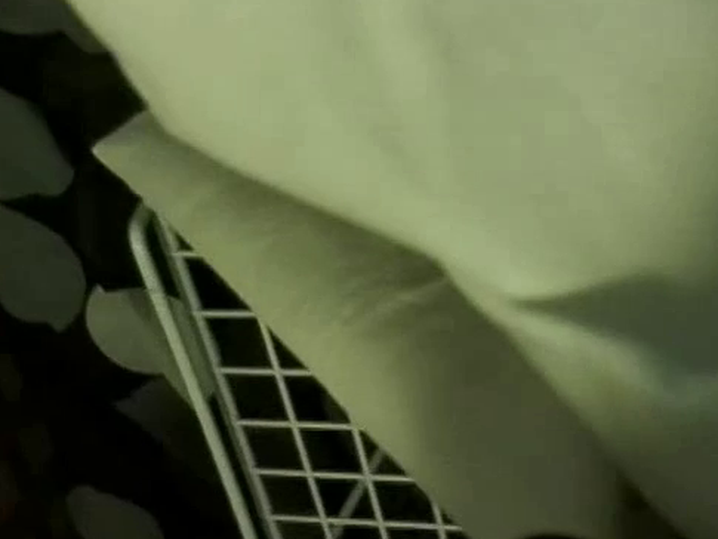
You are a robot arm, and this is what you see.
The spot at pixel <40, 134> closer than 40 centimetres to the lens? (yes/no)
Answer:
No
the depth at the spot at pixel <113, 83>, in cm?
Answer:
Approx. 71.4 centimetres
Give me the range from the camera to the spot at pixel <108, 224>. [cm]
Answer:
Approx. 77.7 centimetres
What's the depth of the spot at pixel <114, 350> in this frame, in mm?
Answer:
Approx. 846 millimetres
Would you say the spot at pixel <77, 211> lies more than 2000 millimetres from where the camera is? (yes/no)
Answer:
No
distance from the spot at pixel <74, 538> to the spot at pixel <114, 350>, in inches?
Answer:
Approx. 17.5 inches
